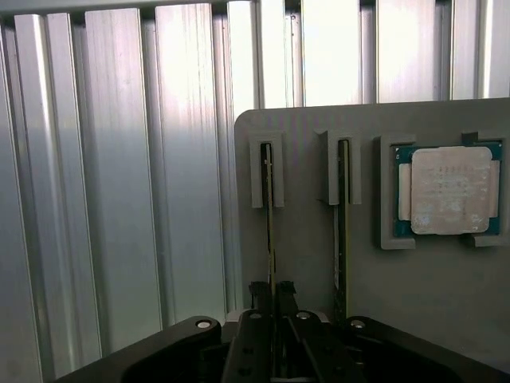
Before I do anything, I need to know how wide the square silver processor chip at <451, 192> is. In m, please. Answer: The square silver processor chip at <451, 192>: about 0.04 meters.
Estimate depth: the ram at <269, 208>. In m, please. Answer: Somewhere near 0.15 meters.
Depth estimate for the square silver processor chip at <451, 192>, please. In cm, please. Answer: That's 15 centimeters.
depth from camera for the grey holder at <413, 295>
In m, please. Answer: I'd estimate 0.17 meters.
